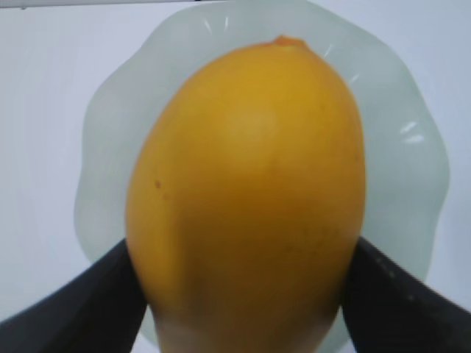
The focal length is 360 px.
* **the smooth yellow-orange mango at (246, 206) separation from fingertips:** 0.05 metres
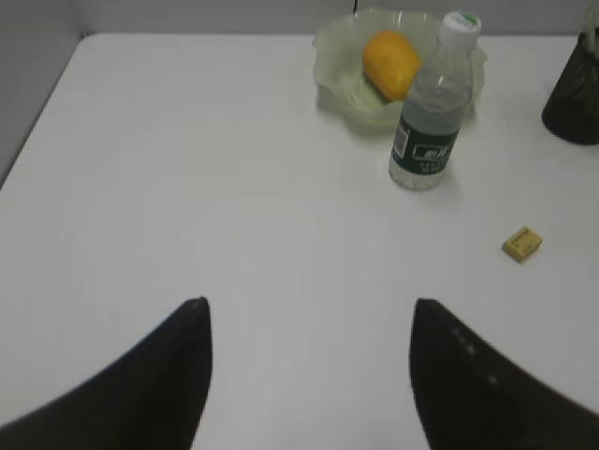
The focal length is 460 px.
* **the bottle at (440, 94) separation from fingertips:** 0.34 metres
